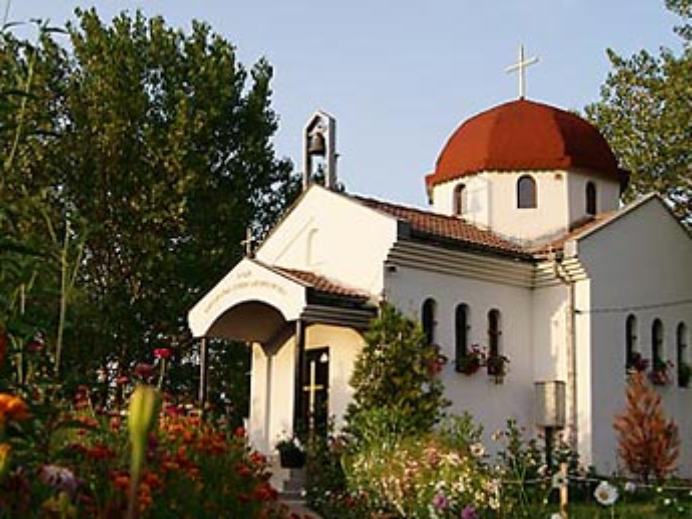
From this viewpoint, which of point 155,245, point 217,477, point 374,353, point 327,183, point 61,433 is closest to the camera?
point 61,433

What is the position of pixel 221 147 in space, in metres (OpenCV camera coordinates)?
(-2.91, -2.63, 25.23)

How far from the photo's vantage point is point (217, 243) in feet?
80.0

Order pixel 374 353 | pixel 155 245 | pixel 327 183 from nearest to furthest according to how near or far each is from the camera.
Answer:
pixel 374 353 → pixel 327 183 → pixel 155 245

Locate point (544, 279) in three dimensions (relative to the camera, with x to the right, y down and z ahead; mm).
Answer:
(3066, 319, 17184)

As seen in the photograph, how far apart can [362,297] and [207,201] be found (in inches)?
389

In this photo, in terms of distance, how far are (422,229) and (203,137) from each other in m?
9.48

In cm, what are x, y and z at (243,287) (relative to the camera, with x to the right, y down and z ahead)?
(-150, 41, 1573)

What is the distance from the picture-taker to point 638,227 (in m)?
17.7

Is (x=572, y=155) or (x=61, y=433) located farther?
(x=572, y=155)

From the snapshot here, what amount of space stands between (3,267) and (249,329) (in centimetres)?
1324

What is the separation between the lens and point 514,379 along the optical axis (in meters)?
16.7

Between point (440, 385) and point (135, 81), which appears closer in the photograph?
point (440, 385)

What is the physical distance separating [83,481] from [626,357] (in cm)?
1445

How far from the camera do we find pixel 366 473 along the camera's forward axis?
36.1 ft

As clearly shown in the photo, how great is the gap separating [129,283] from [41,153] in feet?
11.2

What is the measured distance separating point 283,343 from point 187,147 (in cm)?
756

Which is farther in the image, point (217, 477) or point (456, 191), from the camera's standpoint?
point (456, 191)

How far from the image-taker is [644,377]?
17148 millimetres

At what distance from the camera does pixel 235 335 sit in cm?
1750

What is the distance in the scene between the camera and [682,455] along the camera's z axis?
58.0 feet

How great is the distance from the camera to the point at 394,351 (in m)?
14.8

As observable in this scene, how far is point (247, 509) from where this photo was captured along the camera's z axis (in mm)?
5770
